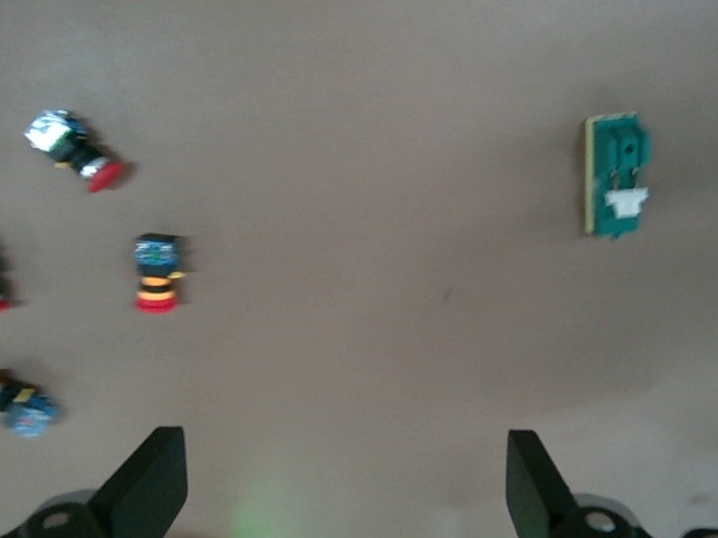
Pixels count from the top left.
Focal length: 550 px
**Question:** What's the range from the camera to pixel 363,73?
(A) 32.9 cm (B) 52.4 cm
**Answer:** (B)

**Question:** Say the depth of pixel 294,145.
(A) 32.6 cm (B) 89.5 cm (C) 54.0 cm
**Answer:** (C)

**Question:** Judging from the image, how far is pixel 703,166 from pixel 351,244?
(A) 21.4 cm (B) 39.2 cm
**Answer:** (B)

